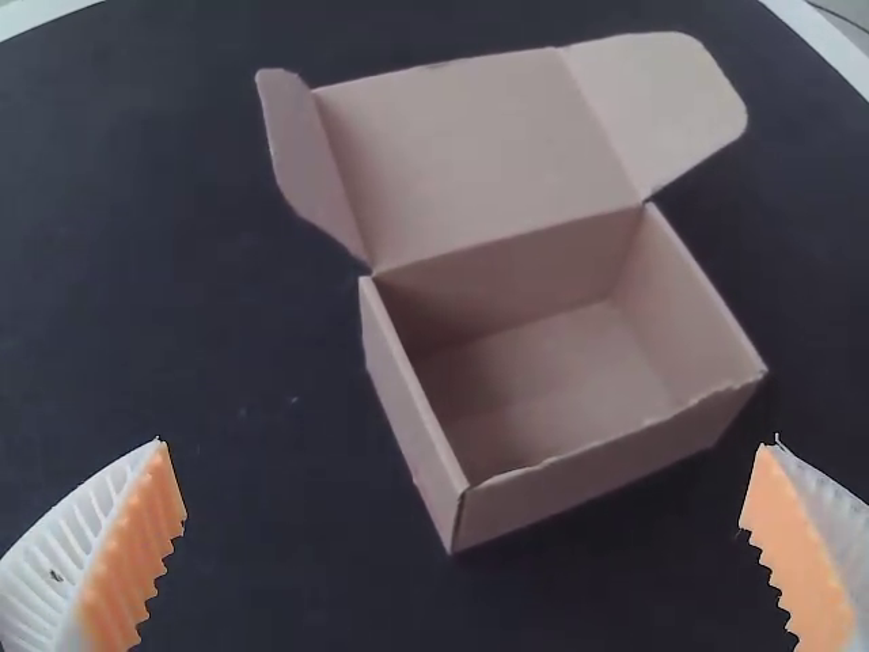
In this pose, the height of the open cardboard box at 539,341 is 15.3 cm.
